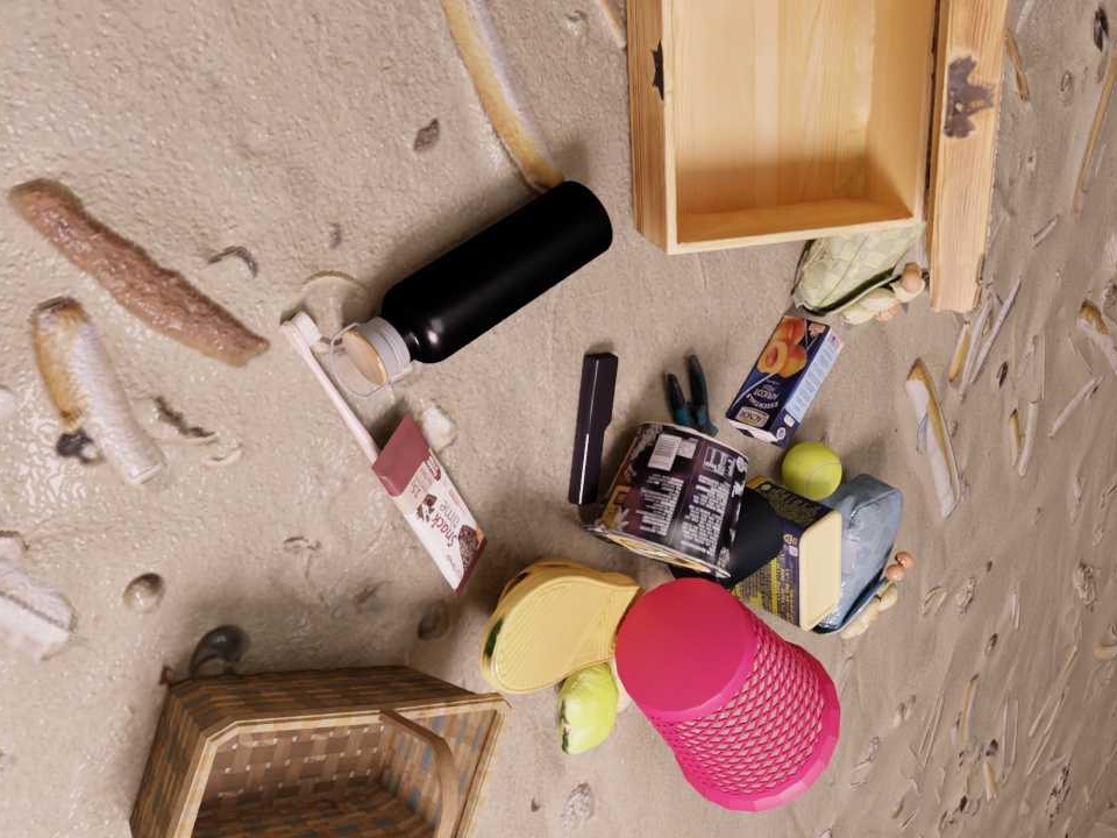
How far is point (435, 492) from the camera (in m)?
0.804
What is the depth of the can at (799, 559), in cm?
114.0
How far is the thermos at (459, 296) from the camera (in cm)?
75.8
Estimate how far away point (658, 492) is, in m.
0.902
